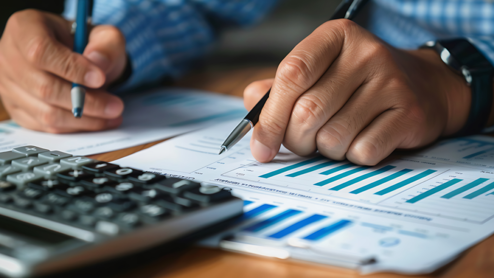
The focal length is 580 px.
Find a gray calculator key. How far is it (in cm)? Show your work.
Location: (50, 170)
Endpoints: (33, 171), (71, 168)
Size in pixels = sqrt((71 - 33)**2 + (171 - 168)**2) = 38 px
Actual size ~ 1.7 cm
Depth = focal length * actual size / size in pixels = 580 * 1.7 / 38 = 25.9 cm
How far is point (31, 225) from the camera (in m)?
0.212
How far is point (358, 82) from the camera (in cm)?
31.6
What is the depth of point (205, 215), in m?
0.225
